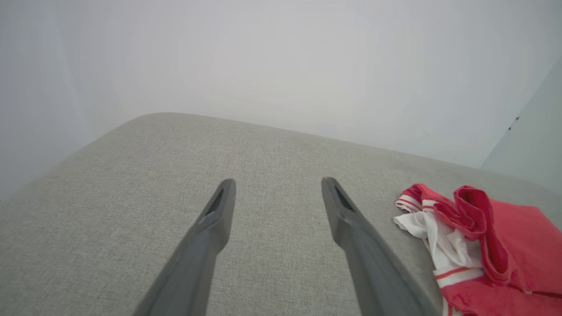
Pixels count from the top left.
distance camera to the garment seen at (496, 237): 20 cm
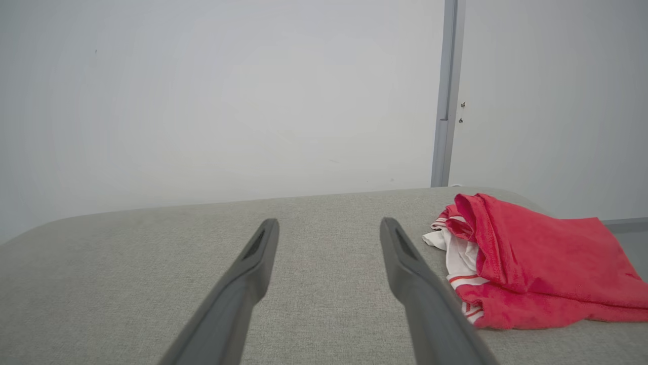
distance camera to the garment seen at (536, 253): 25 cm
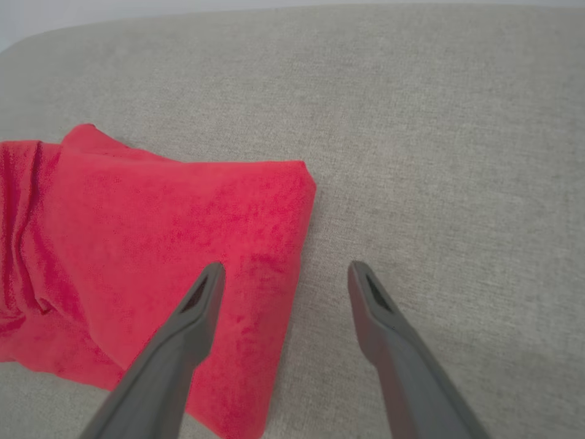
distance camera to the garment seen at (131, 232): 16 cm
